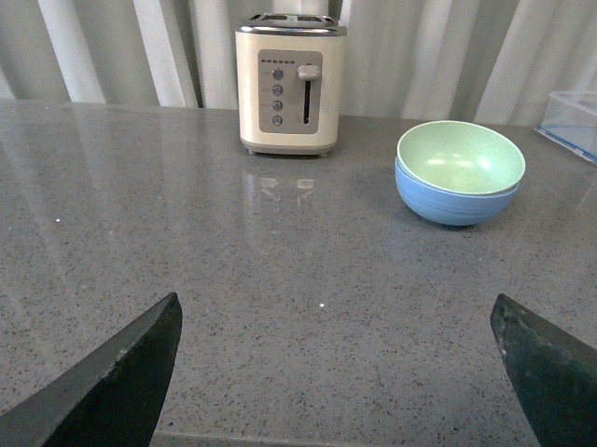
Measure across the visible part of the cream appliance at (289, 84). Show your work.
Actual size ~ 14.2 cm
Edge pixels: (238, 84), (340, 84)
Size in the image = 340 - 238 = 102 px
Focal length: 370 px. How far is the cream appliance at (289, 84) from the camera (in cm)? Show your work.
Distance from the camera = focal length * actual size / size in the image = 370 * 14.2 / 102 = 51.5 cm
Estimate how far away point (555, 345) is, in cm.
7.8
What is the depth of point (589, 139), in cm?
62.9
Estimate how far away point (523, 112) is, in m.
0.77
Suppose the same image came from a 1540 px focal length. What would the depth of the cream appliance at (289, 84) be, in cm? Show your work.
Distance from the camera = focal length * actual size / size in the image = 1540 * 14.2 / 102 = 214.4 cm
